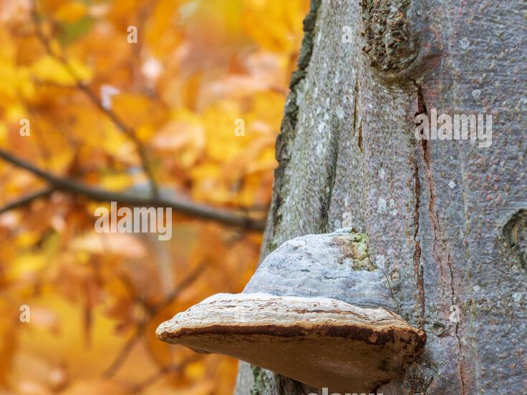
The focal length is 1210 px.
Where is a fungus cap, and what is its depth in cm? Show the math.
Position in the image: (301, 337)
Opposite edges: (163, 322), (420, 352)
Apparent span = sqrt((420 - 163)**2 + (352 - 322)**2) = 259 px
Actual span ~ 18.0 cm
Distance from the camera = focal length * actual span / apparent span = 1210 * 18.0 / 259 = 84.1 cm
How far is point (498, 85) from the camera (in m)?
0.839
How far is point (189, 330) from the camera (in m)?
0.851
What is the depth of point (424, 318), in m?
0.850
